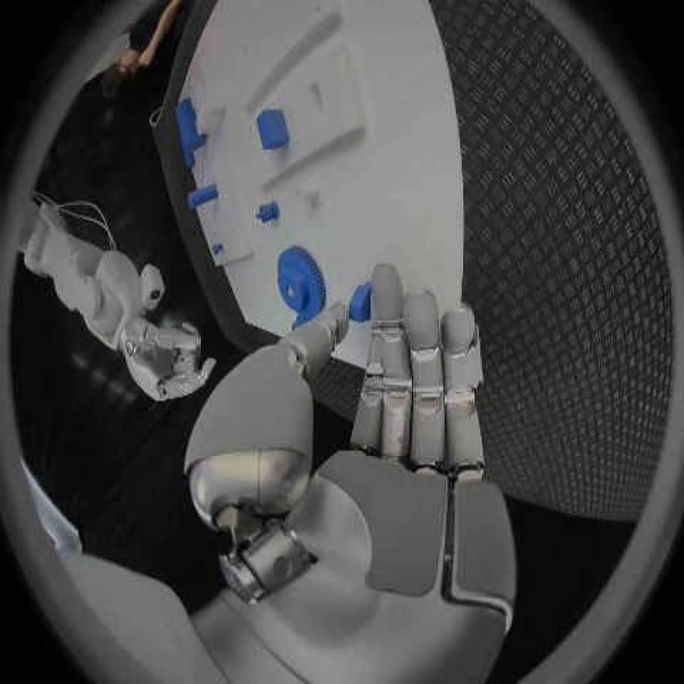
Find the depth of pixel (349, 389). (Unit: cm) Number only.
=> 24.4
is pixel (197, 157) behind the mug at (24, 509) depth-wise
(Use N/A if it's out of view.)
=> N/A
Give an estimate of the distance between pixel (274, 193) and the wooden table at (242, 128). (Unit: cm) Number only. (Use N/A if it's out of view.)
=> N/A
